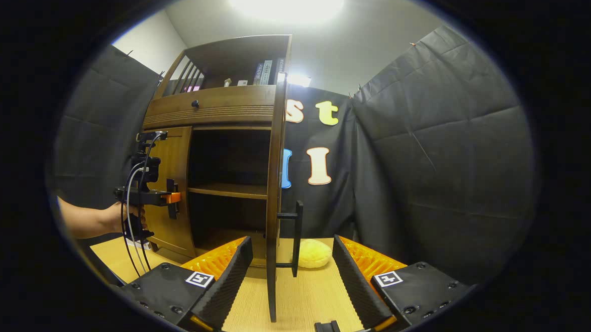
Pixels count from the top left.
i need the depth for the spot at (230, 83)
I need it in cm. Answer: Depth: 74.6 cm.
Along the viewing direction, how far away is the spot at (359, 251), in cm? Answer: 10.7 cm or so.
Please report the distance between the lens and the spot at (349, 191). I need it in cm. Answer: Estimated at 110.0 cm.
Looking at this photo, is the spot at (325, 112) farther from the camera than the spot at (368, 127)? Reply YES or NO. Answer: YES
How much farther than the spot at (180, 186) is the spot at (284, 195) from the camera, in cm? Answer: 65.6 cm, approximately.
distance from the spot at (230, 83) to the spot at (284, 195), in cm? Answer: roughly 87.1 cm
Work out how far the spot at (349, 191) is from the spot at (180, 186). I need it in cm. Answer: That's roughly 102.6 cm.
